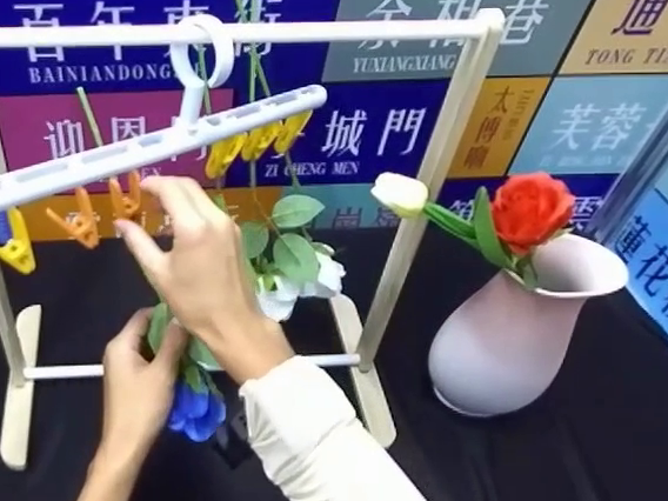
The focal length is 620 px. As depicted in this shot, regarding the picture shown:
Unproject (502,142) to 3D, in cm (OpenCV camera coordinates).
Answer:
(23.0, -15.4, 97.9)

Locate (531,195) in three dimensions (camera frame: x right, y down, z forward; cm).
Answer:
(16.7, -4.9, 61.5)

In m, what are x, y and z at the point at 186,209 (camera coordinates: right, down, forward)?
(-0.103, -0.029, 0.434)

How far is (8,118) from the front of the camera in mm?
724

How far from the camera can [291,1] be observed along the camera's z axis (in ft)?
2.34

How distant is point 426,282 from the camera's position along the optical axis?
74.9 centimetres

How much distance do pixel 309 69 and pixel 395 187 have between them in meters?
0.30

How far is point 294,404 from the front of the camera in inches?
16.29

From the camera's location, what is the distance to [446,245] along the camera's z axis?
2.356 ft

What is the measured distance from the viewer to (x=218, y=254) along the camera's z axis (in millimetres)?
436

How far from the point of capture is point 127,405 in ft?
1.52

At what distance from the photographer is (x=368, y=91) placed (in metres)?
0.85

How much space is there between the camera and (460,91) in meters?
0.55
